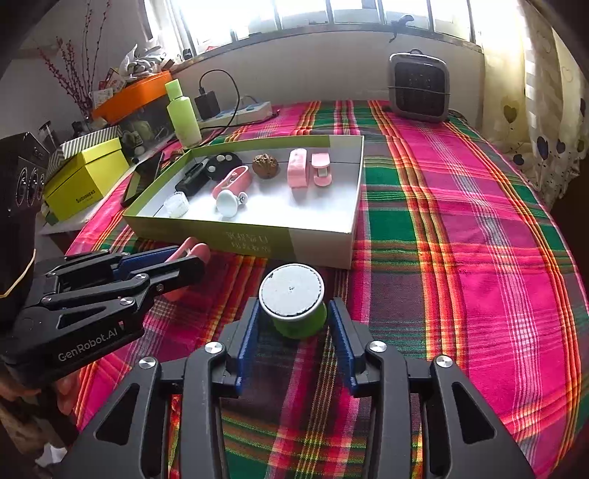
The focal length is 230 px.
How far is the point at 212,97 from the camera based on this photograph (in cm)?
44.2

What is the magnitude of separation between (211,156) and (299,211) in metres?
0.172

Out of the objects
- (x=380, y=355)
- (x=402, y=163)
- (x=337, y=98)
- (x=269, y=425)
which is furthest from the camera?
(x=337, y=98)

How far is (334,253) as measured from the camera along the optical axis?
5.60 inches

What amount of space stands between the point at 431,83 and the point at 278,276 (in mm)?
413

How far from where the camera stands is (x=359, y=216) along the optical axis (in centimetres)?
18.3

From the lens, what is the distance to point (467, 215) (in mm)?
160

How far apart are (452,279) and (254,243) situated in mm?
144

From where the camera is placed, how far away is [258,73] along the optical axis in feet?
1.638

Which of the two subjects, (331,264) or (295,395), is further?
(331,264)

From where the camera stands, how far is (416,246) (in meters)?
0.152

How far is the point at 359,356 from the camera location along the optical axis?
72 mm

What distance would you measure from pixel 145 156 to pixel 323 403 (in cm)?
66.4

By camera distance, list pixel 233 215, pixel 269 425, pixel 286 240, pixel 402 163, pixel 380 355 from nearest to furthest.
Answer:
1. pixel 380 355
2. pixel 269 425
3. pixel 286 240
4. pixel 233 215
5. pixel 402 163

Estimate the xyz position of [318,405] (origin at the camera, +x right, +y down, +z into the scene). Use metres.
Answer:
(0.014, 0.083, 0.098)

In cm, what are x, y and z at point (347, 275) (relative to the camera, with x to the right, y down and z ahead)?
(3.7, 1.9, 14.9)

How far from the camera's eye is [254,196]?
0.746 feet

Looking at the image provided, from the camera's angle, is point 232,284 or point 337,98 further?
point 337,98

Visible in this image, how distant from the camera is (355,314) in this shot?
13.0cm

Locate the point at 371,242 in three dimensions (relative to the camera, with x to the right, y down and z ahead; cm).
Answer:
(6.0, -0.4, 16.3)

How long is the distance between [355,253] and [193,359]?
12.7 cm

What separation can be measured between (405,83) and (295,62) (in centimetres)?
33.7

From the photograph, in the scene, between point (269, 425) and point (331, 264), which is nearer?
point (269, 425)
